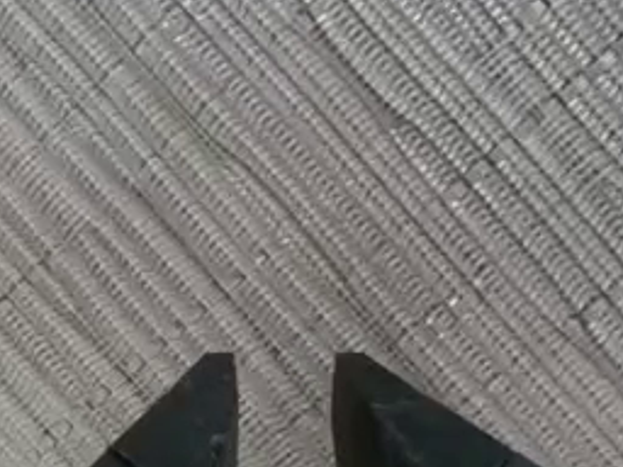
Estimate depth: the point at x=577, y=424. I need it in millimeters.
115
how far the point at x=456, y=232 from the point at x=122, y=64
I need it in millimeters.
53
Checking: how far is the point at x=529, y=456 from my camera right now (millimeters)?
116
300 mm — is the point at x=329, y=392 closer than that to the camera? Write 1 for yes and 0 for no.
1
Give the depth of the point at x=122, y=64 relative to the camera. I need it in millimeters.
113
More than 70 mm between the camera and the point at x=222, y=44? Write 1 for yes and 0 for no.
1
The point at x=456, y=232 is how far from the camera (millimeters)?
113
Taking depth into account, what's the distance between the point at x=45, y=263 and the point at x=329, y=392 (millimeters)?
47
